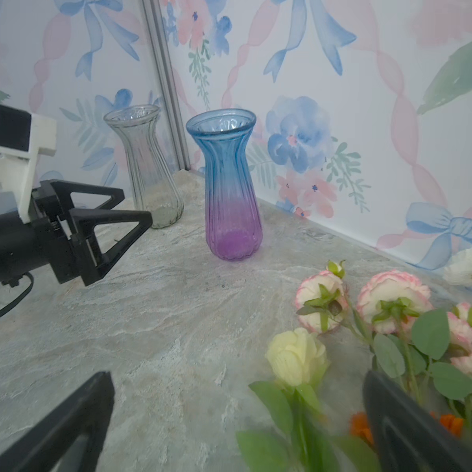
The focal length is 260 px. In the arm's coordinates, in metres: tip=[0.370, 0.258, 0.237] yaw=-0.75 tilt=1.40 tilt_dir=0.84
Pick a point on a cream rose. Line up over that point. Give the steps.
Cream rose: pixel (293, 355)
Where the gripper would land: below the image
Offset right in the image ≈ 0.050 m
Offset up in the image ≈ 0.116 m
Image right, in the arm's axes = (cos(yaw), sin(yaw)) = (cos(-0.75), sin(-0.75)) = (0.732, -0.682)
Image up, in the arm's axes = (-sin(yaw), cos(yaw)) = (0.682, 0.732)
Move = offset right · image right + offset up · image up = 0.050 · (0.732, -0.682) + 0.116 · (0.682, 0.732) = (0.116, 0.051) m
New position = tip + move = (0.370, 0.258) + (0.116, 0.051) = (0.486, 0.309) m
Distance to move = √(0.116² + 0.051²) = 0.127 m
Lined up to begin with (within 0.02 m)? 0.127 ≥ 0.02, so no
